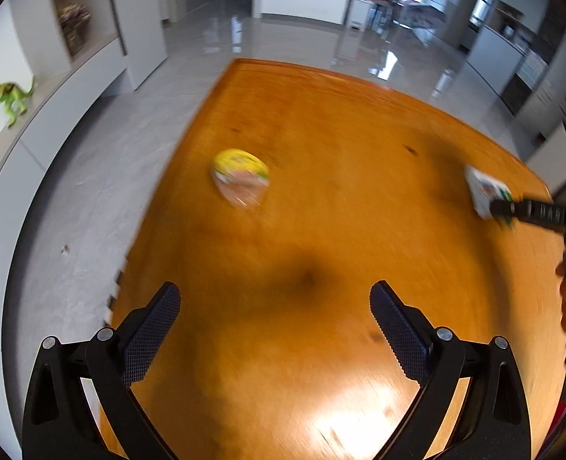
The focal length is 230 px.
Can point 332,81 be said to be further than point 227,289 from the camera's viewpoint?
Yes

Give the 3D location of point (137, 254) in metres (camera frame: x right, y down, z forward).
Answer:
(-0.107, 0.019, 0.150)

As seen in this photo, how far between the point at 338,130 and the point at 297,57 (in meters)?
1.329

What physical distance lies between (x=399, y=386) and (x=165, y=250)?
19.8 centimetres

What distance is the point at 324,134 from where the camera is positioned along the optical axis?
0.698 ft

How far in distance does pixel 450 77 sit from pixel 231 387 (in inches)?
112.47

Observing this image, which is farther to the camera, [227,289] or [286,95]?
[286,95]

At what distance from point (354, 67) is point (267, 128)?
1.431 m

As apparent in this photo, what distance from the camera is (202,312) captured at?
14.0cm

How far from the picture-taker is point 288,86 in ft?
0.801

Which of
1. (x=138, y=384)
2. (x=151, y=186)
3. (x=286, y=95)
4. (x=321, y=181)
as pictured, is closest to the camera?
(x=138, y=384)

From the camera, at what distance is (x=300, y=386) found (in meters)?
0.126

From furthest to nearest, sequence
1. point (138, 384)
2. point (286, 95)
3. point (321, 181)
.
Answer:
point (286, 95) → point (321, 181) → point (138, 384)

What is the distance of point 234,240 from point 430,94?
1.796 m

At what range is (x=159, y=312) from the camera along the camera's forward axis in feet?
0.271

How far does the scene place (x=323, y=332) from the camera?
0.466 ft

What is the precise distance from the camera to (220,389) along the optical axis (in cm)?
12.0

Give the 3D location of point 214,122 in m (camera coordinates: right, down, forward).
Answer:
(-0.067, -0.106, 0.208)

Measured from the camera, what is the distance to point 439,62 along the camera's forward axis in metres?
1.756

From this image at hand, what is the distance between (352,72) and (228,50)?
781 millimetres

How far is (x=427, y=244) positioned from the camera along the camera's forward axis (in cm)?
17.6

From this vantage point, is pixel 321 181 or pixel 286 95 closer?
pixel 321 181

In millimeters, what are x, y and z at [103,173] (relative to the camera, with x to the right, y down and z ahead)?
(-676, -212, 676)
